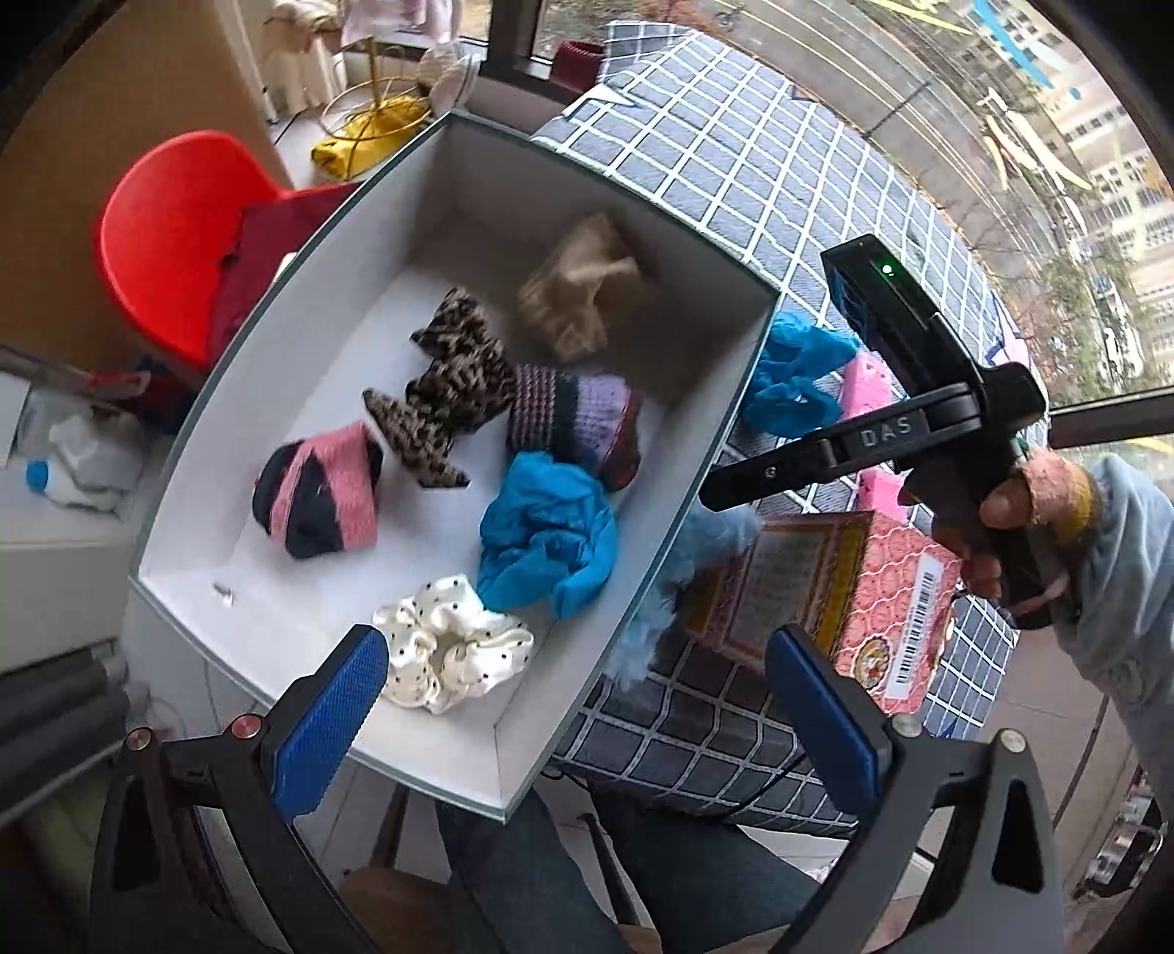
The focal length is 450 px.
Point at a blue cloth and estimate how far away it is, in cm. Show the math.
Position in the image: (548, 531)
Endpoints: (480, 527), (617, 543)
Apparent size = √((617 - 480)² + (543 - 527)²) = 138 px
True size ≈ 6.8 cm
Depth = focal length · true size / apparent size = 450 · 6.8 / 138 = 22.2 cm
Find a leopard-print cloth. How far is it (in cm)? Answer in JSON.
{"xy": [467, 385], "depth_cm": 20.9}
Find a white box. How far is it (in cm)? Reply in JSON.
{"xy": [475, 203], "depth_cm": 23.3}
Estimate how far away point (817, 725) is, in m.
0.08
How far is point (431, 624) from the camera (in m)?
0.20
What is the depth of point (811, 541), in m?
0.17
